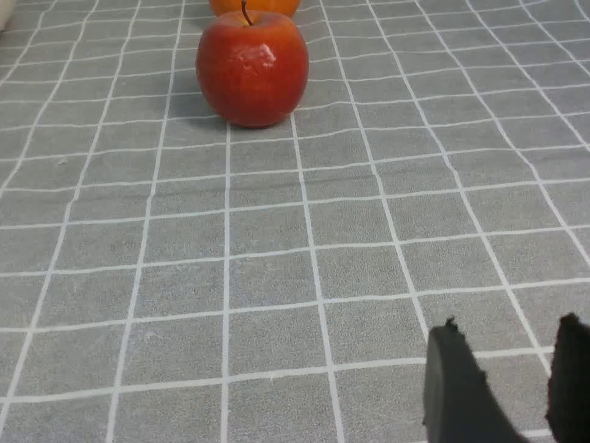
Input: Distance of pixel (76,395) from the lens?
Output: Around 25.9 cm
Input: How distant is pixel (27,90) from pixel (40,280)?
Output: Around 23.3 cm
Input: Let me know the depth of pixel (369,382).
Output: Around 26.1 cm
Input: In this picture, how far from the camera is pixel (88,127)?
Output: Around 43.2 cm
